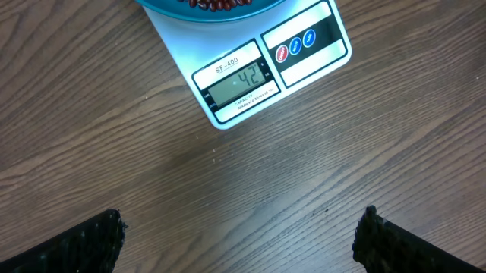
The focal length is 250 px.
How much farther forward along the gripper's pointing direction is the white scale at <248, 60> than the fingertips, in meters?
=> 0.165 meters.
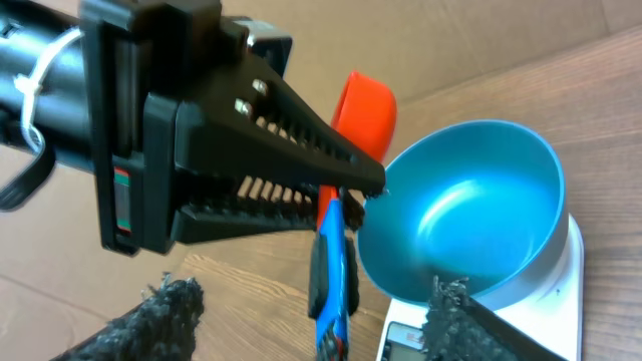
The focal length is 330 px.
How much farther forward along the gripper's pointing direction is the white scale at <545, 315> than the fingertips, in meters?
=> 0.102 meters.
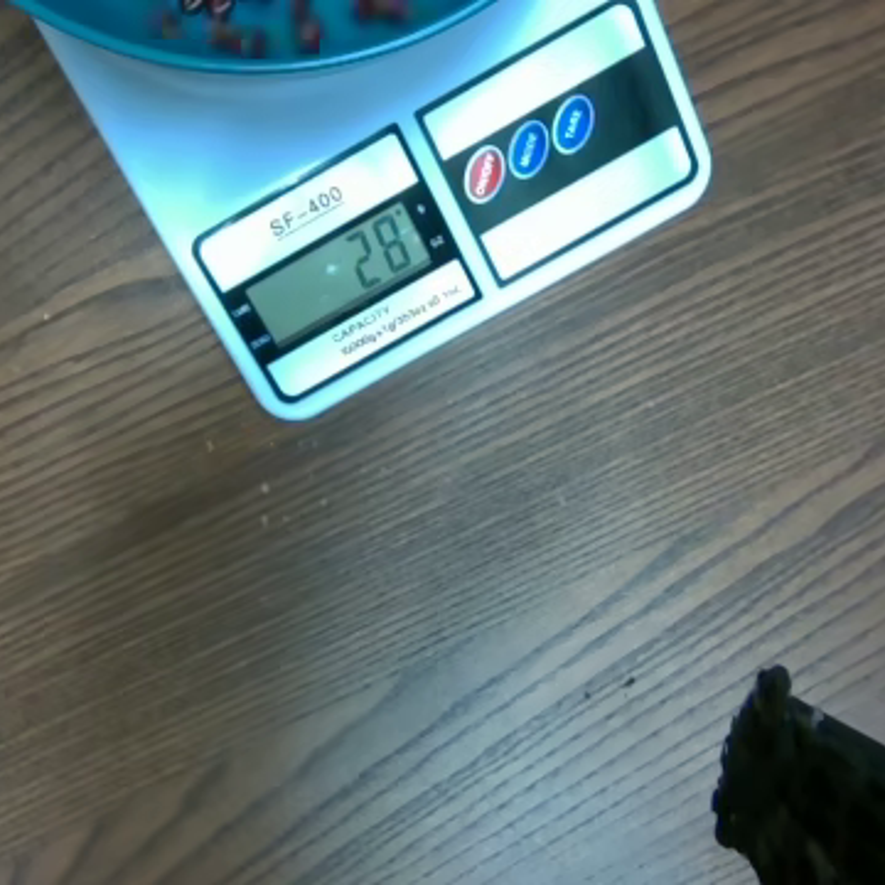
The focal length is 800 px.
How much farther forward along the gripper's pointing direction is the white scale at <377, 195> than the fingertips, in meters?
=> 0.165 meters.
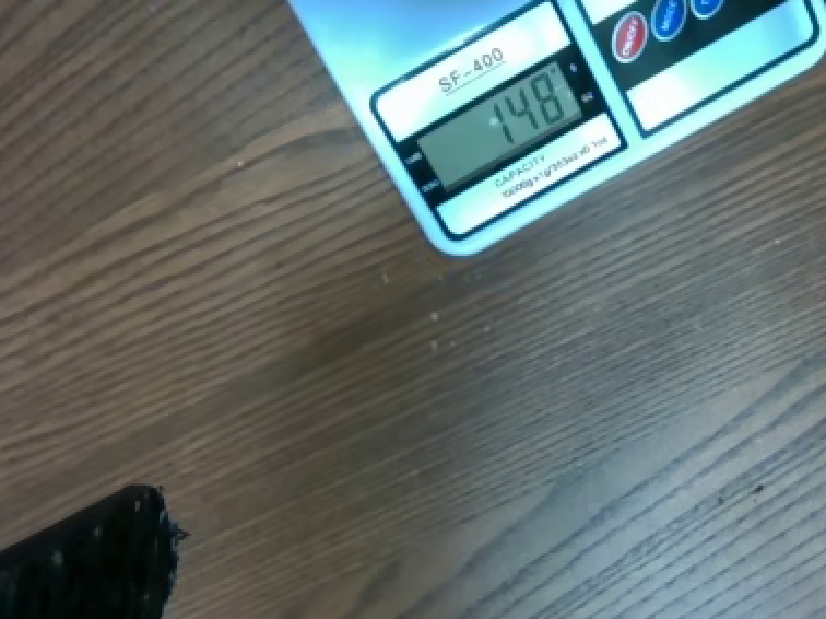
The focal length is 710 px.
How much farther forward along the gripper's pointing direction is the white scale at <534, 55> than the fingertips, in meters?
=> 0.167 meters.
